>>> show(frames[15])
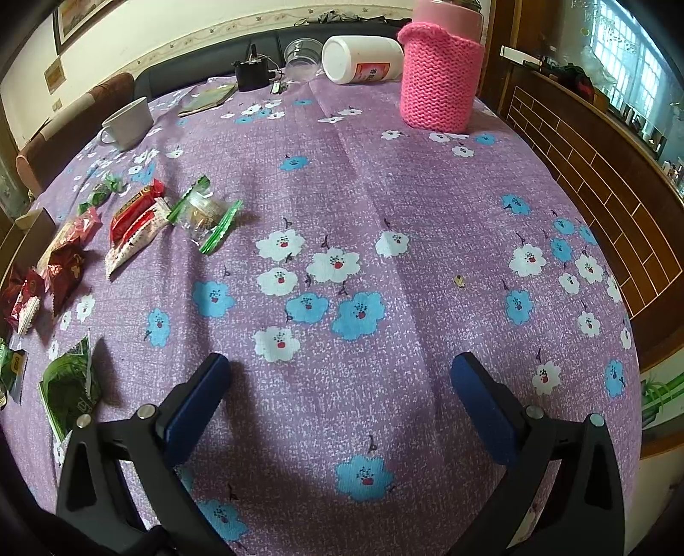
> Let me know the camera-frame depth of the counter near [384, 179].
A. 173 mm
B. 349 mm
A
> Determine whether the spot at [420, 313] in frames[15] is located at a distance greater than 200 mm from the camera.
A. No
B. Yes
A
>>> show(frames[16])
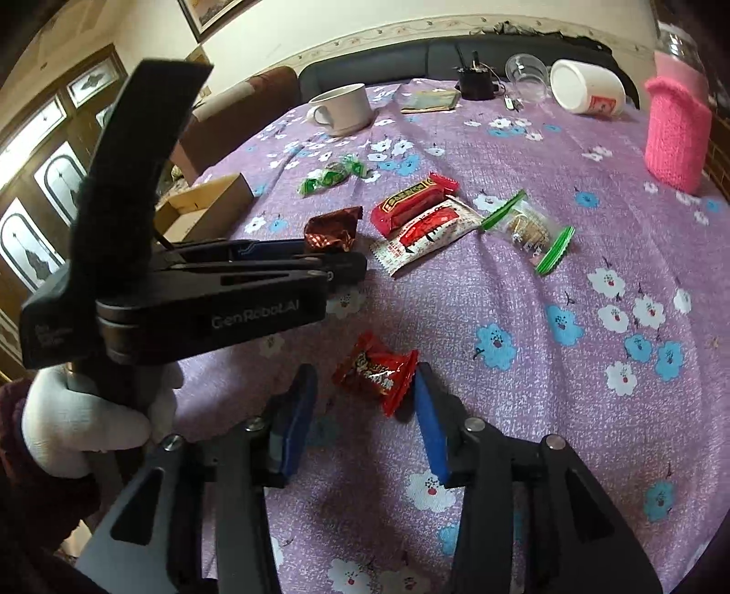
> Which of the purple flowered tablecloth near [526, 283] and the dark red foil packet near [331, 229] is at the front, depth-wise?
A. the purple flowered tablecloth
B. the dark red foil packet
A
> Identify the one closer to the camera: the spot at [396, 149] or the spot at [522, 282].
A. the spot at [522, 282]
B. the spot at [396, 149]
A
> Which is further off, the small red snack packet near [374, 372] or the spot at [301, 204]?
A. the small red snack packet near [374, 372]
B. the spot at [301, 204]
B
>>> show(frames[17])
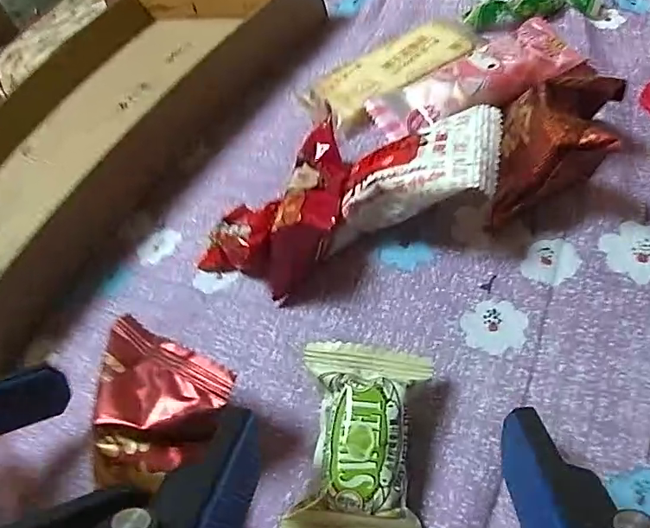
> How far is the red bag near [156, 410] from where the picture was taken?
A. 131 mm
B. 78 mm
A
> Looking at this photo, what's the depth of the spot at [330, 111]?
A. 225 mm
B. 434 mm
A
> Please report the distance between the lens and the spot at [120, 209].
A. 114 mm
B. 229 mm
B
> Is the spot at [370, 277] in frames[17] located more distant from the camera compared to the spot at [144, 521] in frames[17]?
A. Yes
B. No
A
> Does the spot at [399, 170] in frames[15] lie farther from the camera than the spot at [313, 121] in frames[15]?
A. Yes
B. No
B
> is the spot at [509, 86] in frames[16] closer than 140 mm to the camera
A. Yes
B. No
B
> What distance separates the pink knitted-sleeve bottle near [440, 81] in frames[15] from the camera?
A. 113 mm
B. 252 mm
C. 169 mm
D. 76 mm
C
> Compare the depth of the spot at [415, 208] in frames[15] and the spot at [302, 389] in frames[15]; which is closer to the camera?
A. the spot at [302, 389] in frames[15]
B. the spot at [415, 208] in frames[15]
A
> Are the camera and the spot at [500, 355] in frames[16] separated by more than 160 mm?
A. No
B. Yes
A
